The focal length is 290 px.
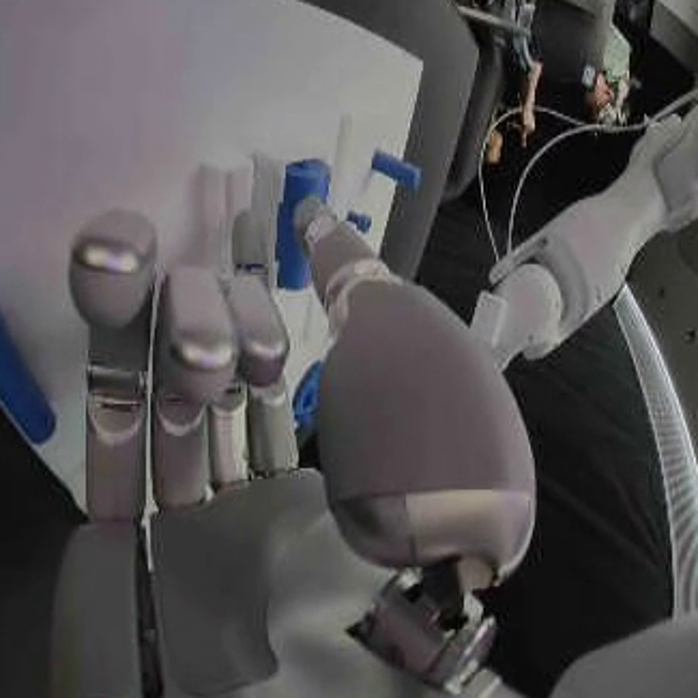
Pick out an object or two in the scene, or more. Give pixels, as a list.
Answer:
- cylinder [9,368]

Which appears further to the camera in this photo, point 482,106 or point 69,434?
point 482,106

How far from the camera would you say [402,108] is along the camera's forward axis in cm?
25.2

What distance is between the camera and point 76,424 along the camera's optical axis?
9.6 cm

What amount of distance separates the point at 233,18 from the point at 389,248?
0.38 m

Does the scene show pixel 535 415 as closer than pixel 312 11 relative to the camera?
No

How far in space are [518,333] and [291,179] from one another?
11.79 inches

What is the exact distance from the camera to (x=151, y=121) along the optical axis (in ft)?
0.24

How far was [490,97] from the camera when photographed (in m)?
1.09

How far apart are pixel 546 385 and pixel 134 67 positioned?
5.756 ft

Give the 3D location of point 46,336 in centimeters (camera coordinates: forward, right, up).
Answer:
(7.0, -11.3, 0.0)

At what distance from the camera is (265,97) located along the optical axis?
0.11m

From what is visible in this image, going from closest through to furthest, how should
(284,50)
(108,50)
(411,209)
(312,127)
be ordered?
(108,50), (284,50), (312,127), (411,209)

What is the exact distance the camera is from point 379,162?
0.23 metres

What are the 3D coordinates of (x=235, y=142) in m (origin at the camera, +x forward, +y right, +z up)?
(0.113, -0.051, 0.077)

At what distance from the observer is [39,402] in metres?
0.07

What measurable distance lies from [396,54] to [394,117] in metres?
0.05

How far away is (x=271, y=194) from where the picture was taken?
0.14 metres
